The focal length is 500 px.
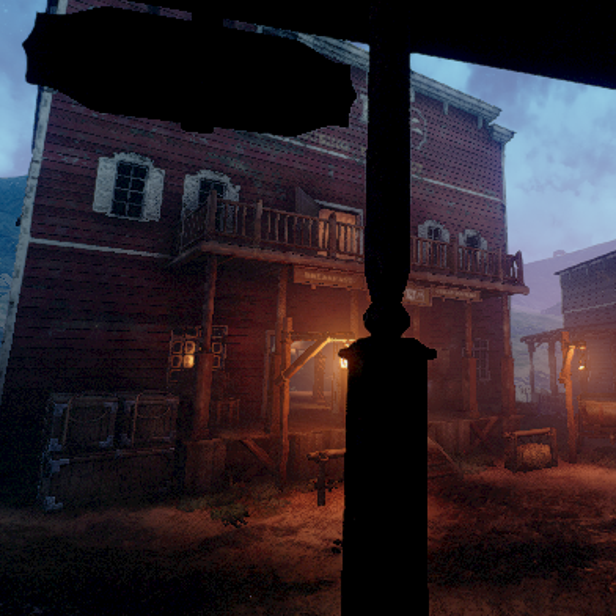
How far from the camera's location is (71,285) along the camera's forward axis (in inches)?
483

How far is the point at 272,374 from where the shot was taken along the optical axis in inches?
451

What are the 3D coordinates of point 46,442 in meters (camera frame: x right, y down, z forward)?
(-4.69, 2.38, 10.32)

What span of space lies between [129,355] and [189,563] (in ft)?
21.6

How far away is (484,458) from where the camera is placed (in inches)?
509

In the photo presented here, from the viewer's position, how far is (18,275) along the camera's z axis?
11.8 m

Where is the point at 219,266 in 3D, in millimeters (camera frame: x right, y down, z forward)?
(-2199, -1113, 13249)

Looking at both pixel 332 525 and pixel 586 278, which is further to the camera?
pixel 586 278

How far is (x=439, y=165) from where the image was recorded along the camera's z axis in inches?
707

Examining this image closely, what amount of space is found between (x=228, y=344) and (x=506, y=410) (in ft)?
27.4

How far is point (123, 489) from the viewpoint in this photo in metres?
10.0

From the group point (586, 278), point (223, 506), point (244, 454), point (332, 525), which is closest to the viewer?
point (332, 525)

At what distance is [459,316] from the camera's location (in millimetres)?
17894

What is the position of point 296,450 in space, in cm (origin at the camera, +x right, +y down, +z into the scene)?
(-18, 300, 1136)

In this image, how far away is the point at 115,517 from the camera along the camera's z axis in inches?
360

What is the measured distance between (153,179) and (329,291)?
5.79 metres

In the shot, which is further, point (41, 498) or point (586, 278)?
point (586, 278)

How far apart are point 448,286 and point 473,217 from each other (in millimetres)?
5812

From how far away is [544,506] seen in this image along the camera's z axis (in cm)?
909

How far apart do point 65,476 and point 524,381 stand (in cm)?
3759

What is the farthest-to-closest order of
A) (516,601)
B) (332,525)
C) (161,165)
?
(161,165), (332,525), (516,601)

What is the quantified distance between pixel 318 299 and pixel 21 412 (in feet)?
24.6

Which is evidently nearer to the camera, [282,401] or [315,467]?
[282,401]
